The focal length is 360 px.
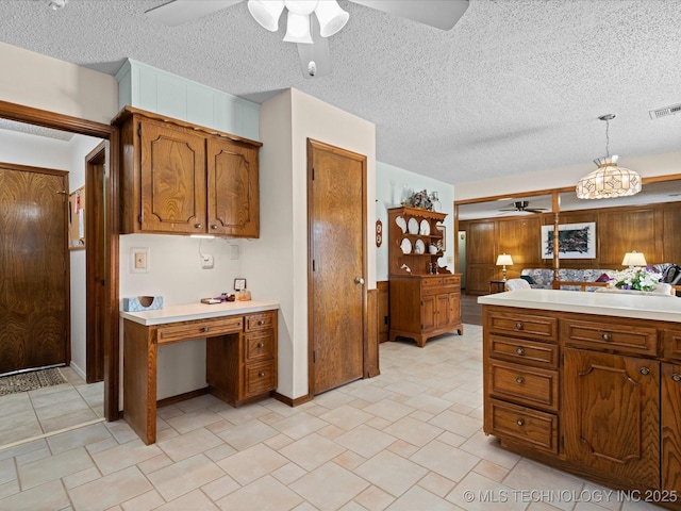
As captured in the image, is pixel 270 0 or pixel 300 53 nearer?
pixel 270 0

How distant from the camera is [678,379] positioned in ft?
5.43

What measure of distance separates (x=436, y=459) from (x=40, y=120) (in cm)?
337

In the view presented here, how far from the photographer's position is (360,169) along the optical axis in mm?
3539

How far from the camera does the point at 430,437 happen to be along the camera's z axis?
241 centimetres

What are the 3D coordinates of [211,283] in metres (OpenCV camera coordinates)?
(-1.16, 0.25, 3.20)

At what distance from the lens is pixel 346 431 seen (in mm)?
2492

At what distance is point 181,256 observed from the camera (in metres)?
3.03

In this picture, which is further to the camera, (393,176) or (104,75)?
(393,176)

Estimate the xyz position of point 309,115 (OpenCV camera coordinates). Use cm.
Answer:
(-27, -121, 308)

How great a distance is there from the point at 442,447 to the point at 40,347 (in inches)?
166

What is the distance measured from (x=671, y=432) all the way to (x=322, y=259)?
2397 millimetres

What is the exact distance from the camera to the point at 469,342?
5.16m

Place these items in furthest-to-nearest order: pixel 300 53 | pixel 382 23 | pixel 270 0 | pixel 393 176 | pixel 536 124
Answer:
pixel 393 176 → pixel 536 124 → pixel 382 23 → pixel 300 53 → pixel 270 0

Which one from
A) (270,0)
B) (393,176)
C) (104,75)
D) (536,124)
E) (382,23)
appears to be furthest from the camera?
(393,176)

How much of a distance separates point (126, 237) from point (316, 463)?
6.95ft

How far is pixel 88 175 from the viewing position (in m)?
3.33

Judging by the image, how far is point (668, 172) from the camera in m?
4.79

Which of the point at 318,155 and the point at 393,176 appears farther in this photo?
the point at 393,176

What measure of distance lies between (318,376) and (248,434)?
82 centimetres

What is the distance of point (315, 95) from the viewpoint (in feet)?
10.1

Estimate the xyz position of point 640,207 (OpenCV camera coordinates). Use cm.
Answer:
(702, -113, 838)

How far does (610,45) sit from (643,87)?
0.92m
